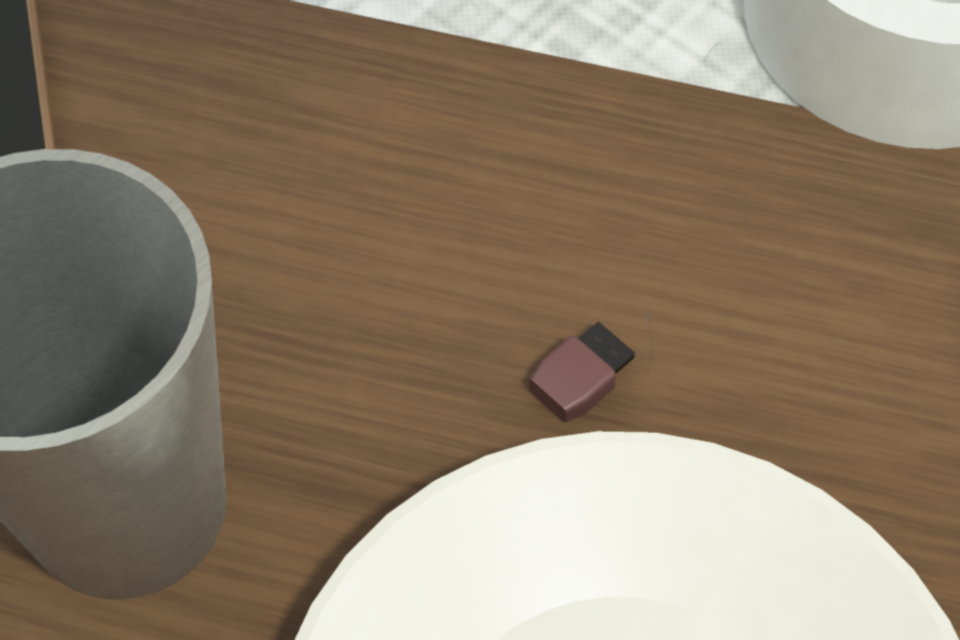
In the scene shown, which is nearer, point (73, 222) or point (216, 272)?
point (73, 222)

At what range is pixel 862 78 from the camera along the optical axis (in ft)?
1.676

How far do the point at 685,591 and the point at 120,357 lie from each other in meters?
0.155

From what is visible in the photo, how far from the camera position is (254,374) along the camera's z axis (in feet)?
1.619

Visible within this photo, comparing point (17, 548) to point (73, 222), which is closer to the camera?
point (73, 222)

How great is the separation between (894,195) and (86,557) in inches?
9.88

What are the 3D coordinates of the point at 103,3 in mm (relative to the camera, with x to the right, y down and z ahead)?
(-118, -99, 561)

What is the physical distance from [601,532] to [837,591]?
6.0 cm

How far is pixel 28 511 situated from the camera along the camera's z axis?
39.8cm

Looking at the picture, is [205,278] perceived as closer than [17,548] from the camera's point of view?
Yes

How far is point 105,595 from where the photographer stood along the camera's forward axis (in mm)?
457

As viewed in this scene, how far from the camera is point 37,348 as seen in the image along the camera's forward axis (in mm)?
446

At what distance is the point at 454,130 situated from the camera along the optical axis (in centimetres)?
53.5

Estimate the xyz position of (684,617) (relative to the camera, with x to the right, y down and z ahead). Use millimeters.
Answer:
(51, 75, 452)

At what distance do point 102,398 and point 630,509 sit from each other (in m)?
0.141

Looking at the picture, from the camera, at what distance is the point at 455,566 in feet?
1.473

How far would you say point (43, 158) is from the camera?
1.305 ft
